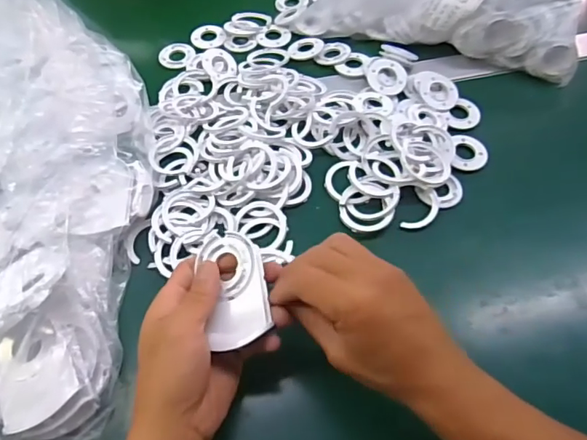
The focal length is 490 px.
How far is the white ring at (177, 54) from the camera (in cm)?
61.6
